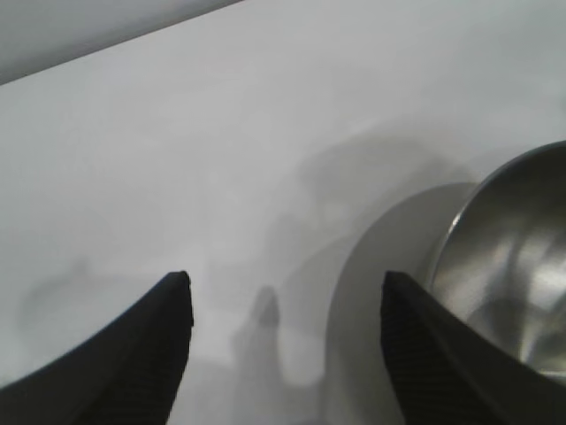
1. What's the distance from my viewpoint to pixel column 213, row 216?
27 cm
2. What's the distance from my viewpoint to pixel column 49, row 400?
7 cm
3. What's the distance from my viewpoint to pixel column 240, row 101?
30 cm
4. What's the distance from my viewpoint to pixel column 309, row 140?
30 cm
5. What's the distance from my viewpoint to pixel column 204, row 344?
25 cm
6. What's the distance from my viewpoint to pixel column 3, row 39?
26 cm
